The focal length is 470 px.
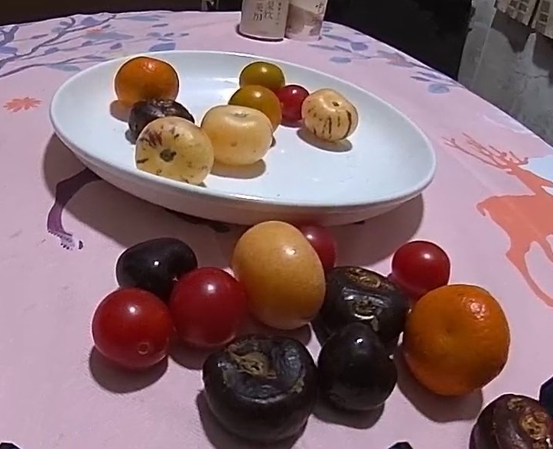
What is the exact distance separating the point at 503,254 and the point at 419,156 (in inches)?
3.41

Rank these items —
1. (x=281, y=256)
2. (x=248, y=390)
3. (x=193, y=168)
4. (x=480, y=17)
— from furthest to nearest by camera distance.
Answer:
(x=480, y=17) → (x=193, y=168) → (x=281, y=256) → (x=248, y=390)

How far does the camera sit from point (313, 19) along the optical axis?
0.674m

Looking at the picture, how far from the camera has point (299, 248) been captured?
186 mm

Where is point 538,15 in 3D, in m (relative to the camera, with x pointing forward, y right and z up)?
(1.361, 0.932, 0.777)

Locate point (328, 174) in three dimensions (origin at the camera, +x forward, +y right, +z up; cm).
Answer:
(31.1, 3.5, 3.4)

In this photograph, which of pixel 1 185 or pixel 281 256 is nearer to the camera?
pixel 281 256

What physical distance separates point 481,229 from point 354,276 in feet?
0.512

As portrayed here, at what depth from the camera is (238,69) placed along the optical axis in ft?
1.361

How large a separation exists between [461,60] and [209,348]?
2.007 meters

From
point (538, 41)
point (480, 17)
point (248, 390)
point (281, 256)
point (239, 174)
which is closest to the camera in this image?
point (248, 390)

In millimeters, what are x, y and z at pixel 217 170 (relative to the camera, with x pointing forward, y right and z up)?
(285, -35, 34)

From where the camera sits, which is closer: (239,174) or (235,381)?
(235,381)

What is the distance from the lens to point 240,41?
0.629 m

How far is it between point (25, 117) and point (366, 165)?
0.864ft

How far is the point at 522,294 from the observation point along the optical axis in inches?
10.20

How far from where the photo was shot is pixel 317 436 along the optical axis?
0.156 meters

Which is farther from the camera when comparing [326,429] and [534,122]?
[534,122]

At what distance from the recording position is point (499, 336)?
0.562 ft

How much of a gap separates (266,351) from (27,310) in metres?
0.103

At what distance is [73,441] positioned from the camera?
0.133 m

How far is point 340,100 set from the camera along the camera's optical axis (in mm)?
341

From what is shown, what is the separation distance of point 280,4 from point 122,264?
56.3 cm
